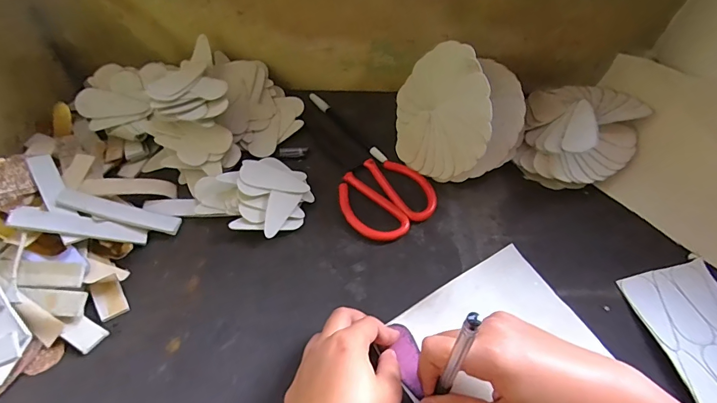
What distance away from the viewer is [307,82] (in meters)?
0.521

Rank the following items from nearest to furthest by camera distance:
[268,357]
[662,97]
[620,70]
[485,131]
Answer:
1. [268,357]
2. [485,131]
3. [662,97]
4. [620,70]

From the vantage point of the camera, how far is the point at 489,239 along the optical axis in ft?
1.314

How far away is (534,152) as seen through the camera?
17.13 inches

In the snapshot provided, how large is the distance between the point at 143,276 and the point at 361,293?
0.200 metres

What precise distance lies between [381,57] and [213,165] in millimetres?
243

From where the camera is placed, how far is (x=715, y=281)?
37.3 cm

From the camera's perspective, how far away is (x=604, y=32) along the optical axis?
0.462 meters

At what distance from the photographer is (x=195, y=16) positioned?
1.485 ft

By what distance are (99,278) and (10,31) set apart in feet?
0.990

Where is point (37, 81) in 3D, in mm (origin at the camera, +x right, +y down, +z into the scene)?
(-380, -142, 466)

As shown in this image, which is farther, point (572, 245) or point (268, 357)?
point (572, 245)

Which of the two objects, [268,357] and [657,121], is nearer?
[268,357]

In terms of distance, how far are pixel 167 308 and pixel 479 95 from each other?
0.337 m

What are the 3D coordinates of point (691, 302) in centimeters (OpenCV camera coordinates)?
(30.5, 9.3, 36.0)

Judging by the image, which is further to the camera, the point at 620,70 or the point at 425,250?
the point at 620,70

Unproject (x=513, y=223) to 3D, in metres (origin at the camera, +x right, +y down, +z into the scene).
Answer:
(0.161, 0.022, 0.409)

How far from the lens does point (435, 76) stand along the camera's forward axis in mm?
412

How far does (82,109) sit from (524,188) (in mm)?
491

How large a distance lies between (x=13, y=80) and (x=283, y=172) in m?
0.320

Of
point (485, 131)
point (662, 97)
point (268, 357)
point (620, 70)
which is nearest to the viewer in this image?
point (268, 357)

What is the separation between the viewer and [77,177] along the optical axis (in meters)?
0.391

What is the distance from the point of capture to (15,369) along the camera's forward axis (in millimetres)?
301
